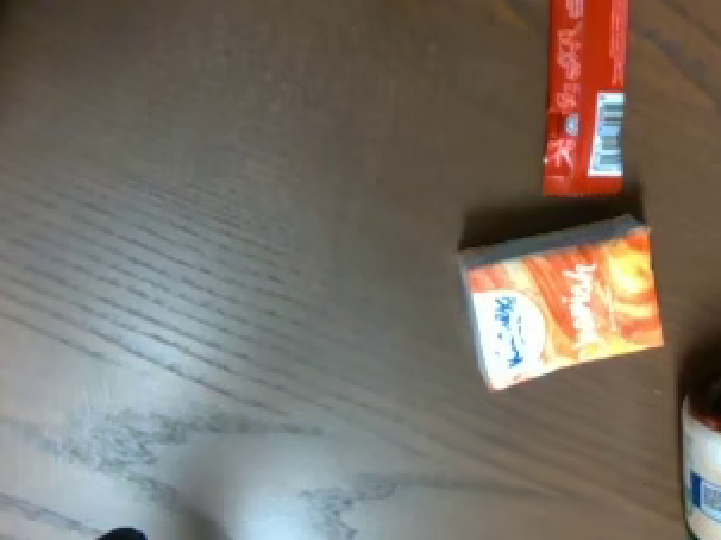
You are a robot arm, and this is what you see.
**Give me the range from the camera to the orange packet.**
Around 29 cm.

**Jaw opening for the orange packet?**
It's about 7 cm across.

